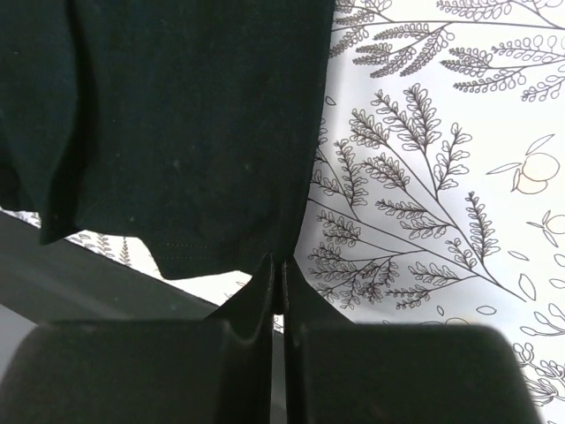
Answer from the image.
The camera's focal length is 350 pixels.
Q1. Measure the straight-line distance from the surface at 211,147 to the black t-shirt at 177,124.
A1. 0.018 meters

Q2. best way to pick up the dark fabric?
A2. pinch an edge and lift slowly

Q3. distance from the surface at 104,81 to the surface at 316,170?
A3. 0.102 meters

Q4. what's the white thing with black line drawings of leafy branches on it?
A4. It looks like a printed sheet or cloth covering the surface.

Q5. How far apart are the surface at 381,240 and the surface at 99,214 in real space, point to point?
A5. 0.145 meters

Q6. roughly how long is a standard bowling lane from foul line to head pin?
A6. about 18 m (60 ft)

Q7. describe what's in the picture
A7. A dark piece of fabric lies on a white surface with a black botanical line pattern, with a black gripper at the bottom of the frame by the fabric's edge.

